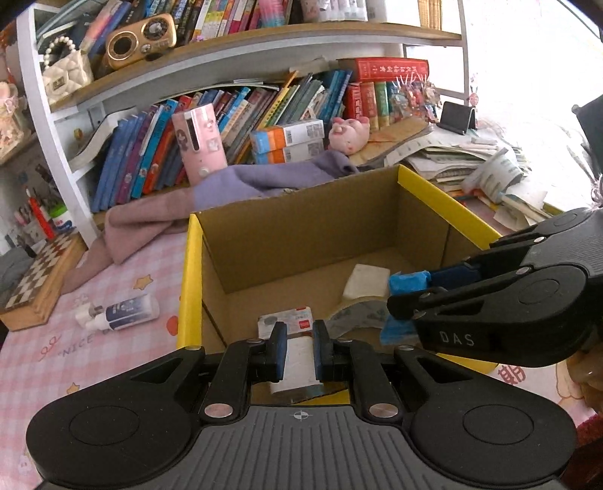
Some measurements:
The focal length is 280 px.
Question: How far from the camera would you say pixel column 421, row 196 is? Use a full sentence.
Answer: The z-distance from the camera to pixel column 421, row 196 is 27.4 centimeters.

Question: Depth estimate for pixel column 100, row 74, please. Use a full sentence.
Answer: The estimated depth of pixel column 100, row 74 from the camera is 36.0 centimeters.

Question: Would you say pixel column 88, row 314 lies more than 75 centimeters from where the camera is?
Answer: no

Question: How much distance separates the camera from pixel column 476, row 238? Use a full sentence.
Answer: From where the picture was taken, pixel column 476, row 238 is about 20.8 centimeters away.

